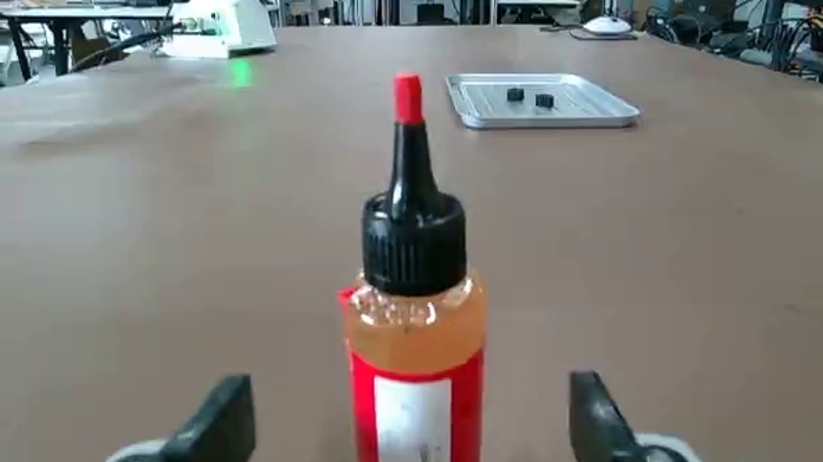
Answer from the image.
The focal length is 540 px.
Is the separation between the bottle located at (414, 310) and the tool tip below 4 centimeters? No.
